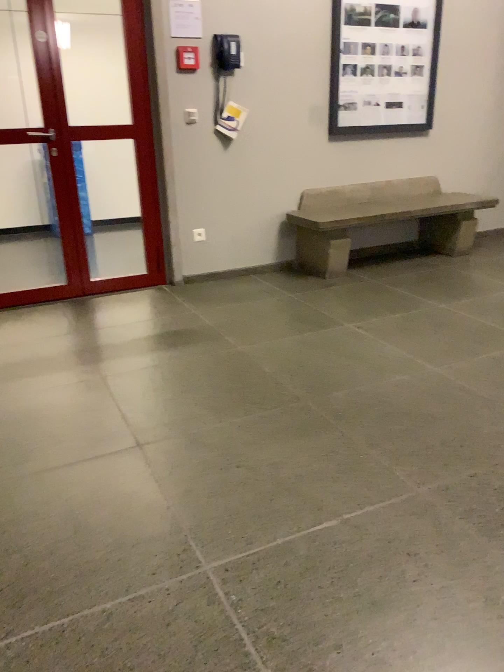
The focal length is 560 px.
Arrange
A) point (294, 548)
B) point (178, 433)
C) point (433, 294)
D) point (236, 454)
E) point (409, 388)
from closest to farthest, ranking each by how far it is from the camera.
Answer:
point (294, 548) → point (236, 454) → point (178, 433) → point (409, 388) → point (433, 294)

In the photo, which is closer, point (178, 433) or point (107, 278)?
point (178, 433)

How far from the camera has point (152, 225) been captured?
3.86 m

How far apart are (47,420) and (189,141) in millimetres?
2311

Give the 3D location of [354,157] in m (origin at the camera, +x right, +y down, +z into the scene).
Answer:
(0.82, -1.36, 4.43)

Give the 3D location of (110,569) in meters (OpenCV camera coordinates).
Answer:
(-0.38, 0.64, 1.49)

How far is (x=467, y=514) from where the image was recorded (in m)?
1.66

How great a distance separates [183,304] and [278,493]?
2.09m

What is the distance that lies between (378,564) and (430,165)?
405cm

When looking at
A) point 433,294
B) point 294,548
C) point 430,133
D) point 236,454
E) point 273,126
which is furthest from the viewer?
point 430,133

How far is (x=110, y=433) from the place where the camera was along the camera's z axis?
7.07 ft

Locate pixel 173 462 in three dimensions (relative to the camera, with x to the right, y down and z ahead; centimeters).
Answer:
(-27, 47, 196)

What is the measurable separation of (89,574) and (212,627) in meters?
0.38

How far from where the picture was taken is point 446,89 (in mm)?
4621

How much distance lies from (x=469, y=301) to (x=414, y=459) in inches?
75.4

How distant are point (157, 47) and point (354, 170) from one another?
178 centimetres

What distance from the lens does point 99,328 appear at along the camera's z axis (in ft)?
10.8

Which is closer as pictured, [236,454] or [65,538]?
[65,538]

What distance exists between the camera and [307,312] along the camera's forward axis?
3.48 m

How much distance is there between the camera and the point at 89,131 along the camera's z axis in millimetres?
3609

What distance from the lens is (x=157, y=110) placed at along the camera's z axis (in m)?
3.64

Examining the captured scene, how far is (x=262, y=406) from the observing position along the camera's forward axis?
7.62 ft

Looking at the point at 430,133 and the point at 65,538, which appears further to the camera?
the point at 430,133
